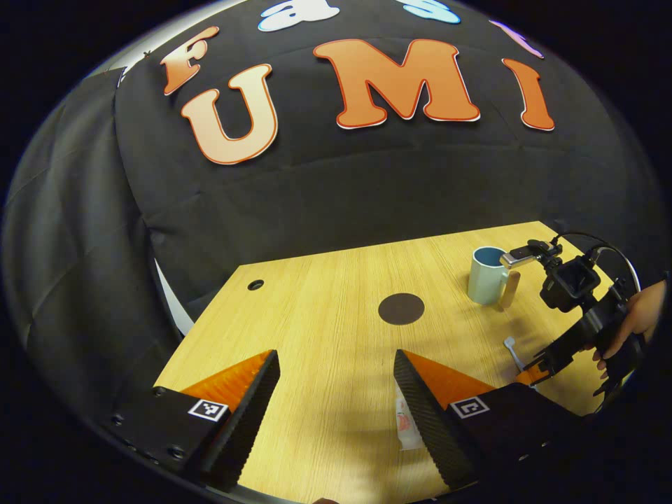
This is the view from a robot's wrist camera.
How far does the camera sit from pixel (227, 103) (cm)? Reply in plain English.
The distance between the lens and pixel (227, 103) is 45.1 centimeters.
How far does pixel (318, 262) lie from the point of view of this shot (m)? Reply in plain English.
Relative to the camera, pixel (318, 262) sits at a depth of 0.685 meters.
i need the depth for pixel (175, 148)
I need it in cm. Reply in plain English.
Measured from the camera, pixel (175, 148) is 53.8 centimeters away.
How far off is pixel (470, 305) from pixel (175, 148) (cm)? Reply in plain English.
The actual distance between pixel (175, 148) and pixel (470, 305) is close to 99.6 centimeters.
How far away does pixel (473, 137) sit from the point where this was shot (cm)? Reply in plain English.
The distance between the lens and pixel (473, 137) is 44.7 centimeters.
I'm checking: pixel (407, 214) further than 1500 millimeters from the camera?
nope
